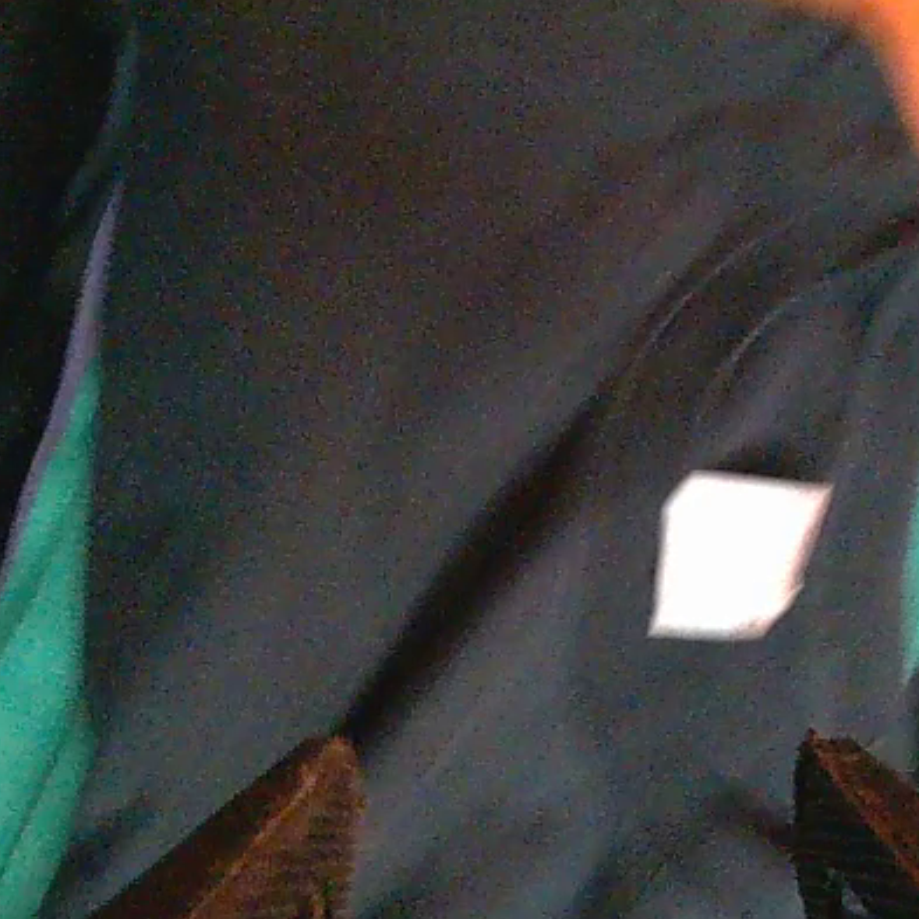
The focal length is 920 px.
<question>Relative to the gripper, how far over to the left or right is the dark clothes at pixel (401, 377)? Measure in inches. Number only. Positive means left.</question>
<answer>+1.6</answer>
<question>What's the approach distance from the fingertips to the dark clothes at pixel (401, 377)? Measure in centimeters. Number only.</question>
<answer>12.6</answer>
